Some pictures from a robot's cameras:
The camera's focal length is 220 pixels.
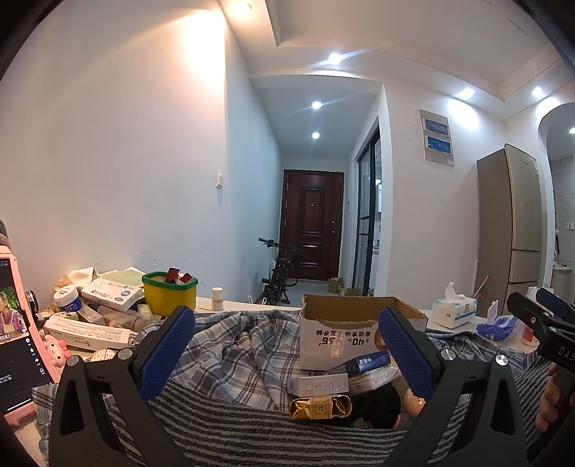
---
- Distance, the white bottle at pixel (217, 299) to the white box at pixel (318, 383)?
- ~42.6cm
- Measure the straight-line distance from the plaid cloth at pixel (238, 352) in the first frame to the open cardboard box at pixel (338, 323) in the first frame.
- ~16.9cm
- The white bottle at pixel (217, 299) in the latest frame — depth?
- ~56.2cm
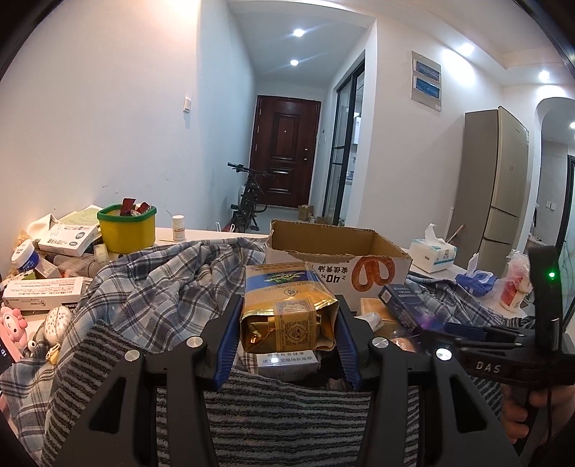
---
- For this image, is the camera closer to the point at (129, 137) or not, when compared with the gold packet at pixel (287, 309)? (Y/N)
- N
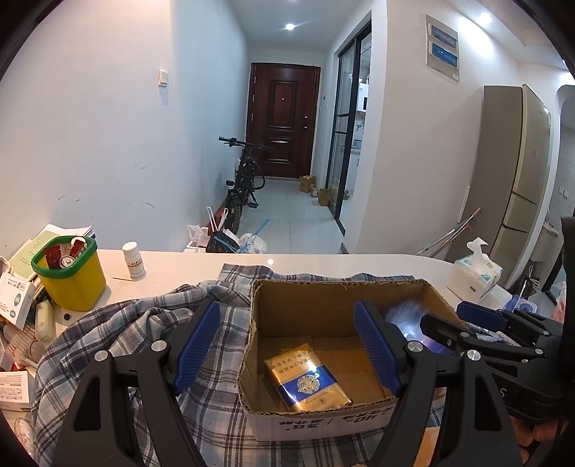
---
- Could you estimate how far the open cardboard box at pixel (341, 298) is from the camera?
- ~22.1cm
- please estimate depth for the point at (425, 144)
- ~118.3cm
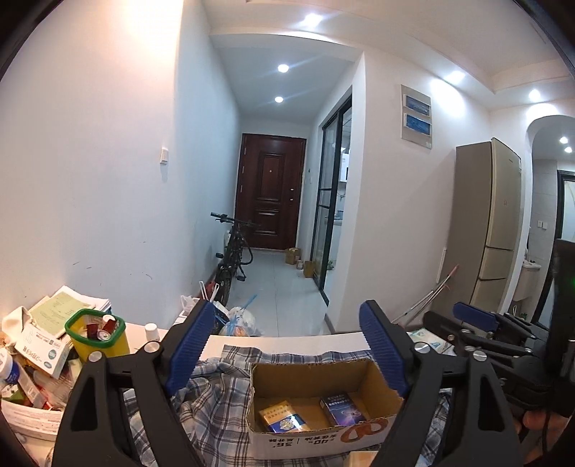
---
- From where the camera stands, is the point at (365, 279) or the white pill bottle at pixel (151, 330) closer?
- The white pill bottle at pixel (151, 330)
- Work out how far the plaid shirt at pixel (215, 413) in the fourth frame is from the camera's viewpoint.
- ~26.9cm
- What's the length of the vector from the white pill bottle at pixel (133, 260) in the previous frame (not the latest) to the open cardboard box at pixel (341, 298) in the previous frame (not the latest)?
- ~33.3cm
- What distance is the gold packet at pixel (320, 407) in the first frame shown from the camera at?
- ~15.4cm
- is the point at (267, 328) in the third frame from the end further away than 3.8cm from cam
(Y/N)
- Y
